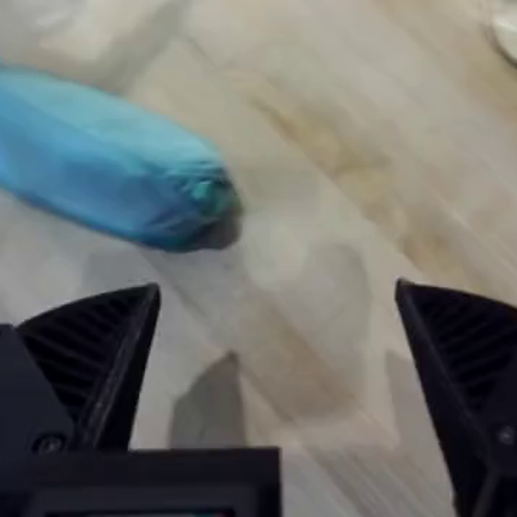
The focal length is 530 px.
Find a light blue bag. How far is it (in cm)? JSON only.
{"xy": [91, 157], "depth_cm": 29.0}
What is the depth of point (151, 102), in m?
0.39
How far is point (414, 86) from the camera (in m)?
0.40
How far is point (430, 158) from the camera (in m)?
0.38
